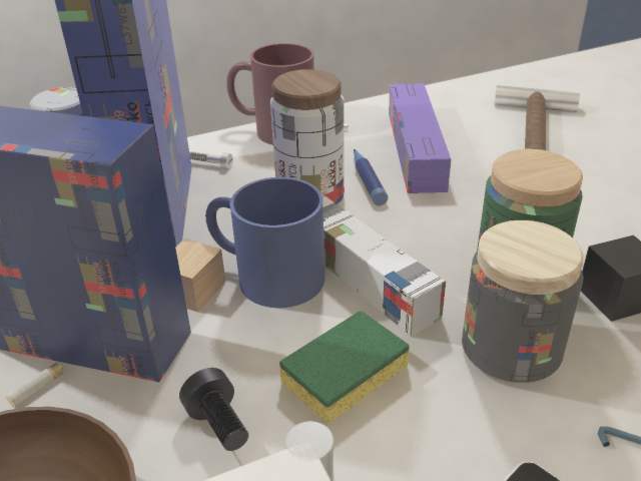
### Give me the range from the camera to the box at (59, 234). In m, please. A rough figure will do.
0.48 meters.

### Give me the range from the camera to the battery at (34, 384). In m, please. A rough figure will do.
0.54 meters.

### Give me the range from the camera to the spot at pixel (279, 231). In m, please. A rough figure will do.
0.57 meters.

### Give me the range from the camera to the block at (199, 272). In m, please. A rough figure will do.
0.60 meters.

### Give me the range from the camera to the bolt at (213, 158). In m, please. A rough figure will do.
0.82 meters.

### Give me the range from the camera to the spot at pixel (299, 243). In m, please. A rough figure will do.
0.58 meters.

